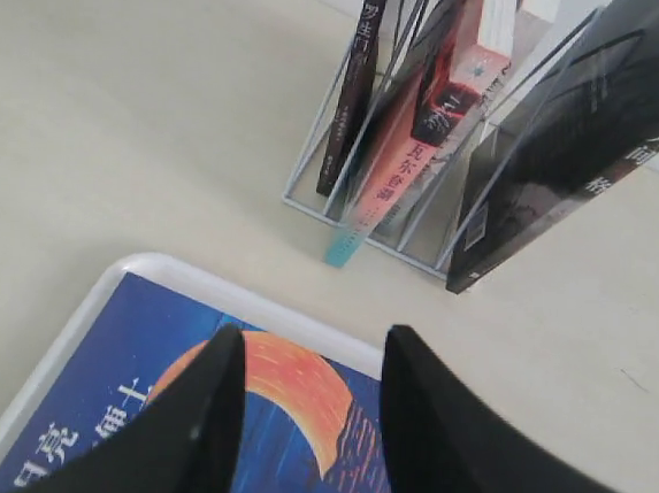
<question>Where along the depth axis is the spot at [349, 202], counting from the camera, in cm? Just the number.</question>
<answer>41.6</answer>
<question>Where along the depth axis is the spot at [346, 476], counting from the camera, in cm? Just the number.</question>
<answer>32.9</answer>
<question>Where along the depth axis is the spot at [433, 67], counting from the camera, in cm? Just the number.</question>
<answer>30.2</answer>
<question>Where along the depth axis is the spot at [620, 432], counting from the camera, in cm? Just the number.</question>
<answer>40.2</answer>
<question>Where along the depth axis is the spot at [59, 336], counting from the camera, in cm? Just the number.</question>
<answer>33.8</answer>
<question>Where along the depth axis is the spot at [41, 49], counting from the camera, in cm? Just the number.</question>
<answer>45.4</answer>
